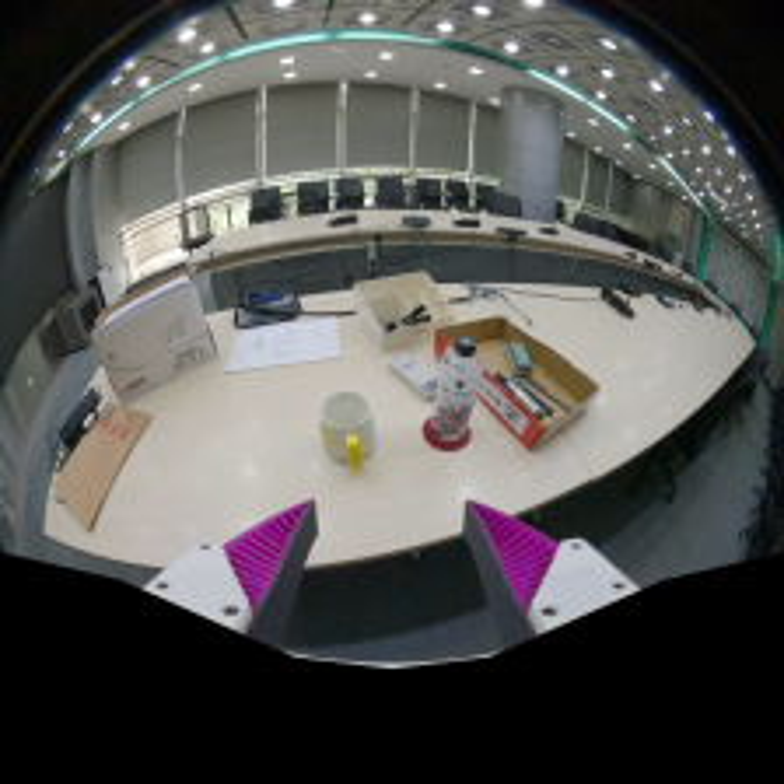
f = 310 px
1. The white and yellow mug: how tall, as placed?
8.5 cm
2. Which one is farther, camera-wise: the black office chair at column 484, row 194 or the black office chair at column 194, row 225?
the black office chair at column 484, row 194
